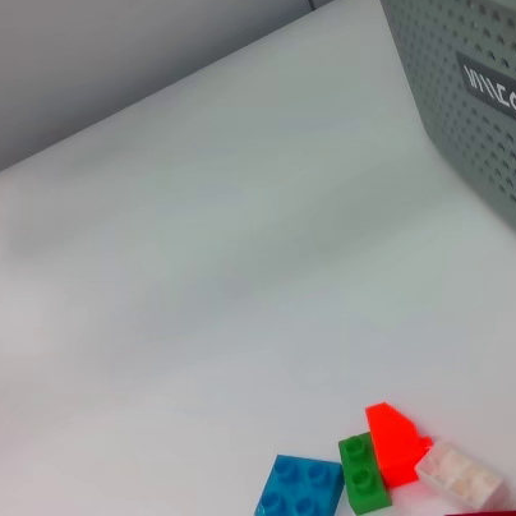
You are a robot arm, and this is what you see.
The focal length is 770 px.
**After the blue block seen at (302, 487) and the small red block seen at (399, 446) trade places, the small red block seen at (399, 446) ends up on which side of where it started in the image, right or left?**
left

**In an unmirrored copy of the camera image, which side of the blue block seen at (302, 487) would the small red block seen at (399, 446) appear on: right or left?**
right

